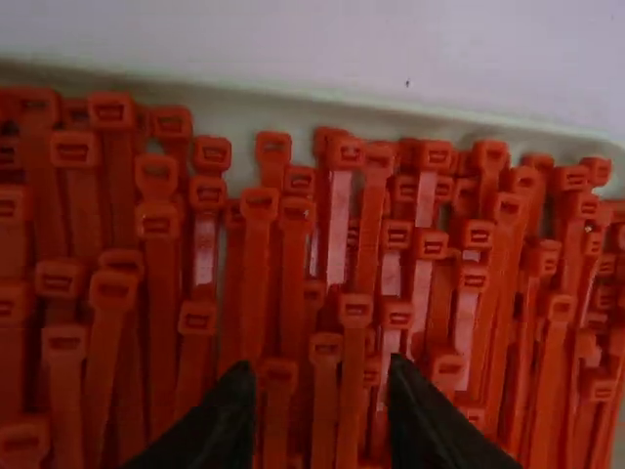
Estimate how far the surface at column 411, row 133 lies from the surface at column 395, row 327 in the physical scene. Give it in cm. About 5.7 centimetres.
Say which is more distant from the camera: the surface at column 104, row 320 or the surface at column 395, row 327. The surface at column 395, row 327 is further away.
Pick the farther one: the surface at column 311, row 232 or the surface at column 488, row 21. The surface at column 488, row 21 is further.
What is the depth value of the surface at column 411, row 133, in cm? About 11.4 centimetres.
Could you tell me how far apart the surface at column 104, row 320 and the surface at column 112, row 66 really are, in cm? Roughly 6.0 centimetres.
